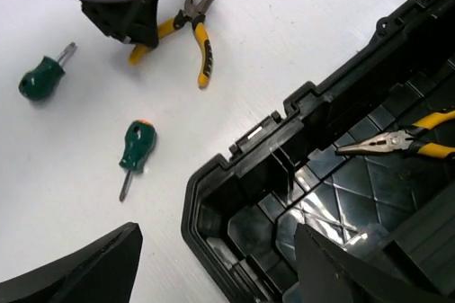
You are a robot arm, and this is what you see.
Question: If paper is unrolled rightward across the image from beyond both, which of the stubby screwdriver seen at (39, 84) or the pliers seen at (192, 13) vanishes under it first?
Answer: The stubby screwdriver.

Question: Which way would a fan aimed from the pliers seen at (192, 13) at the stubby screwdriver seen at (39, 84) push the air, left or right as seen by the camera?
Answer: Left.

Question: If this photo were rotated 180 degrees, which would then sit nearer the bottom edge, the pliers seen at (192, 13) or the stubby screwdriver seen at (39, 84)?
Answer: The pliers.

